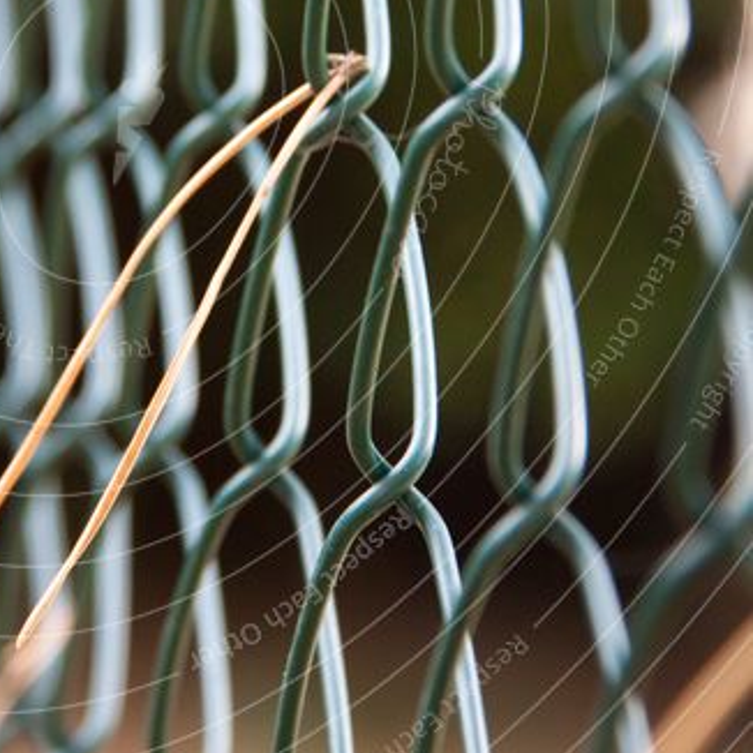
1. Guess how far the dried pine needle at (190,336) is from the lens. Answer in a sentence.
It's 14.5 in away.
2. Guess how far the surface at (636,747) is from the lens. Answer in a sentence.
It's 13.0 in away.
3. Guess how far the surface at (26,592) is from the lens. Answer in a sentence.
It's 15.9 in away.
